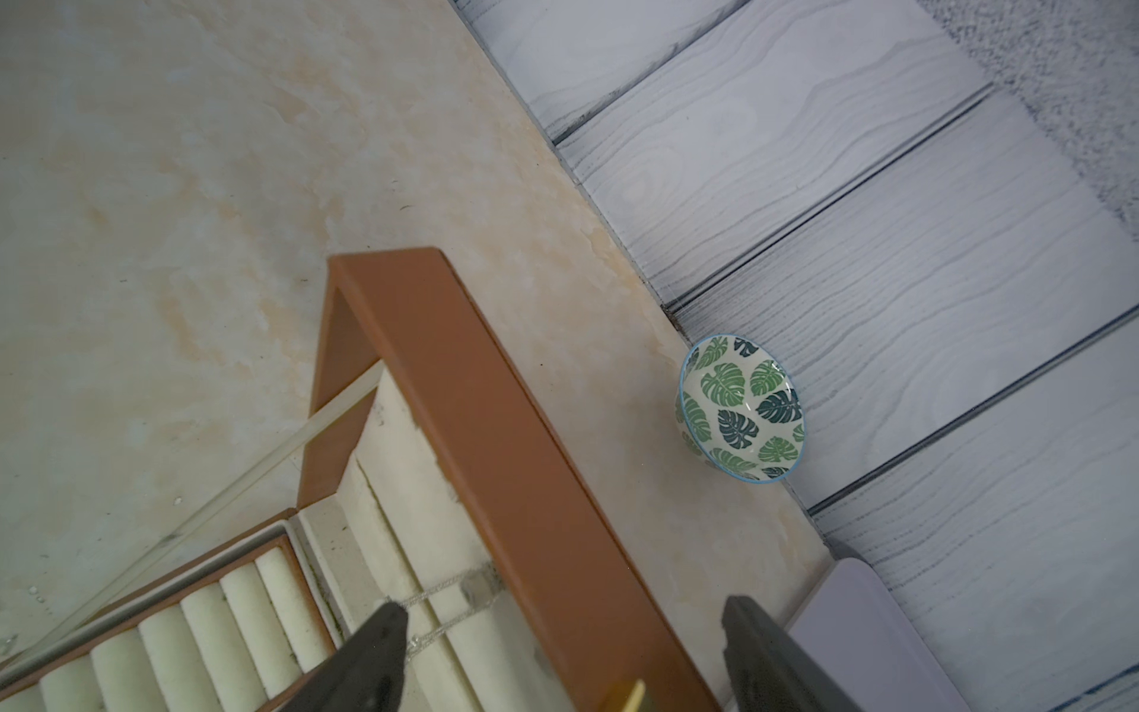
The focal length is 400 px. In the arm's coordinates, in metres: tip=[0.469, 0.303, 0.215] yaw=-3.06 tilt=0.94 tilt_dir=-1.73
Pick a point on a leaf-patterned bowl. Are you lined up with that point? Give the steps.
Leaf-patterned bowl: at (737, 401)
Spot straight below the gripper: (565, 607)
Offset right in the image ≈ 0.224 m
Offset up in the image ≈ 0.146 m
Image right, in the arm's axes = (cos(yaw), sin(yaw)) = (cos(-3.06), sin(-3.06)) = (-0.997, -0.082)
Image up, in the arm's axes = (-sin(yaw), cos(yaw)) = (0.082, -0.997)
Move = offset right × image right + offset up × image up = 0.224 × (-0.997, -0.082) + 0.146 × (0.082, -0.997) = (-0.211, -0.164) m
New position = tip + move = (0.469, 0.303) + (-0.211, -0.164) = (0.258, 0.139) m
Length of the move = √((-0.211)² + (-0.164)²) = 0.267 m
Lined up (within 0.02 m)? 0.267 ≥ 0.02, so no
